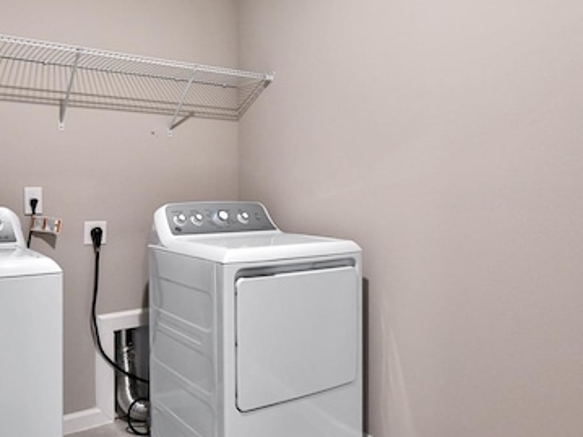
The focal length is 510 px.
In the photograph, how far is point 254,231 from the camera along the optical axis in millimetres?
2396

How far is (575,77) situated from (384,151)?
0.67 meters

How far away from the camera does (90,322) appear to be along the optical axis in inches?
88.5

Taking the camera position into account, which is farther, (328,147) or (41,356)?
(328,147)

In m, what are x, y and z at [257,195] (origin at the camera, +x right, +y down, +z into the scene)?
(-0.19, -0.12, 2.70)

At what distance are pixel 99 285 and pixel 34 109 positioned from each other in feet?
2.79

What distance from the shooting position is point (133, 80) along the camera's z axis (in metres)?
2.39

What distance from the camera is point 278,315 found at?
1.78m

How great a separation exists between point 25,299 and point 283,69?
1.68 metres

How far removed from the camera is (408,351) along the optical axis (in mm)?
2044

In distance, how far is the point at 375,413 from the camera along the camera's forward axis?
2.16 meters

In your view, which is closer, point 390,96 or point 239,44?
point 390,96

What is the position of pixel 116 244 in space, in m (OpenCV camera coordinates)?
(-0.84, 0.12, 2.33)

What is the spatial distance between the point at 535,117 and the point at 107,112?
5.64ft

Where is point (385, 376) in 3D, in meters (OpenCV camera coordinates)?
(0.36, 0.63, 2.12)

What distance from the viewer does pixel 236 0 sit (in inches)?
110

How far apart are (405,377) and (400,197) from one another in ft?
2.28

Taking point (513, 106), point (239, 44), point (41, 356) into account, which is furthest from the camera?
point (239, 44)

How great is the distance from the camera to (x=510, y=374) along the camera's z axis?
5.80 ft

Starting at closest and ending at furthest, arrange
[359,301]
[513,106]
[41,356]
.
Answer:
[41,356], [513,106], [359,301]

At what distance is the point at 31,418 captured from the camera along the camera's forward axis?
1309 millimetres

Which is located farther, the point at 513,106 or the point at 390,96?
the point at 390,96

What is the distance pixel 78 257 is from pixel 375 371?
138 cm
